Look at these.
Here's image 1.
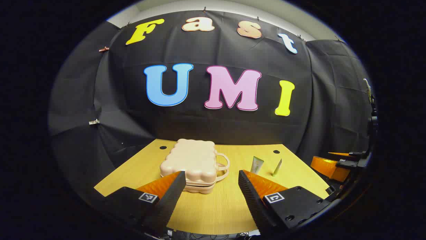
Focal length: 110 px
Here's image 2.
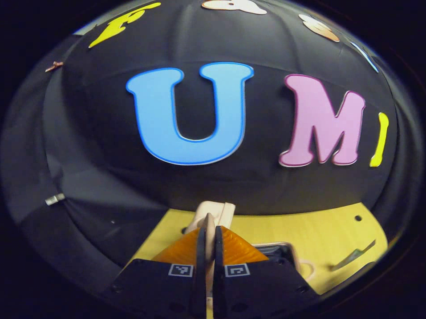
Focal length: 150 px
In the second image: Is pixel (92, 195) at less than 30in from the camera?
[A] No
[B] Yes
[B] Yes
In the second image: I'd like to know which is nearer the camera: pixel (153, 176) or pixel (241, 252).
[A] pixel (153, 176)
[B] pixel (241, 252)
[B] pixel (241, 252)
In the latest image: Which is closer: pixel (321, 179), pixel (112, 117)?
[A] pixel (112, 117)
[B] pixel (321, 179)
[A] pixel (112, 117)
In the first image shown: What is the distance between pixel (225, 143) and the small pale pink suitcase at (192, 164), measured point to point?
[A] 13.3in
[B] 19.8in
[B] 19.8in
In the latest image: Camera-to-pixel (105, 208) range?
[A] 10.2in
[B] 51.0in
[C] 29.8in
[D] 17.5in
[D] 17.5in
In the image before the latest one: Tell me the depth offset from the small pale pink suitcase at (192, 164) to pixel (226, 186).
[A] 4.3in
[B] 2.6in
[B] 2.6in
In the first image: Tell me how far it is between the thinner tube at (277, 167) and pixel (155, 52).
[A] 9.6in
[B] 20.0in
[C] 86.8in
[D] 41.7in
[D] 41.7in
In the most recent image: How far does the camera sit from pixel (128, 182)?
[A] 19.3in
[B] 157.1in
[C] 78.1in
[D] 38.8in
[A] 19.3in
